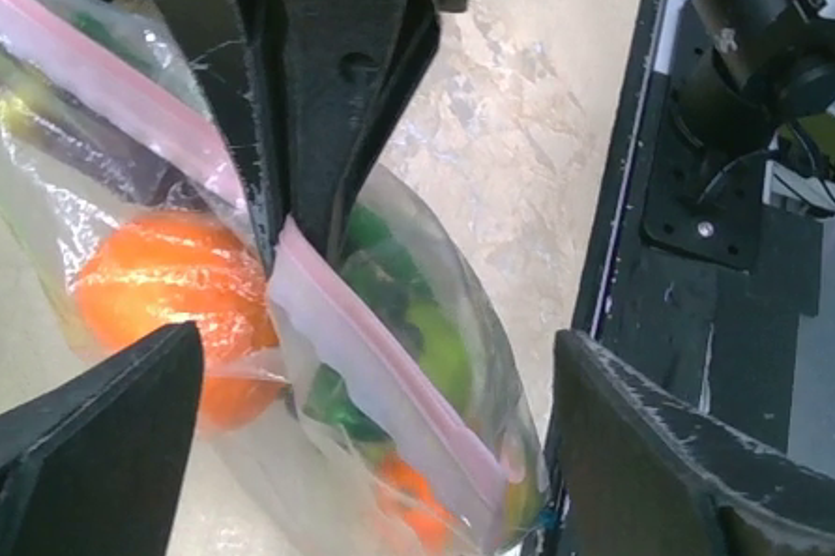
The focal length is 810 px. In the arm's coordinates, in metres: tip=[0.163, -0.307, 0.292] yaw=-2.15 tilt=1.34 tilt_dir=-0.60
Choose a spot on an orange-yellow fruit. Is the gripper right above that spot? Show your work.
Orange-yellow fruit: pixel (169, 272)
Spot straight below the gripper: (366, 393)
Error right in the image ≈ -0.053 m
Error up in the image ≈ 0.041 m
Image right, in the arm's axes = (cos(yaw), sin(yaw)) = (cos(-2.15), sin(-2.15)) = (-0.547, -0.837)
Image up, in the arm's axes = (-sin(yaw), cos(yaw)) = (0.837, -0.547)
Move = error right × image right + error up × image up = -0.053 × (-0.547, -0.837) + 0.041 × (0.837, -0.547) = (0.063, 0.022) m
Goal = tip + move = (0.163, -0.307) + (0.063, 0.022) = (0.226, -0.285) m
Distance to move = √(0.063² + 0.022²) = 0.067 m
Lined up (within 0.02 m)? 0.067 ≥ 0.02, so no
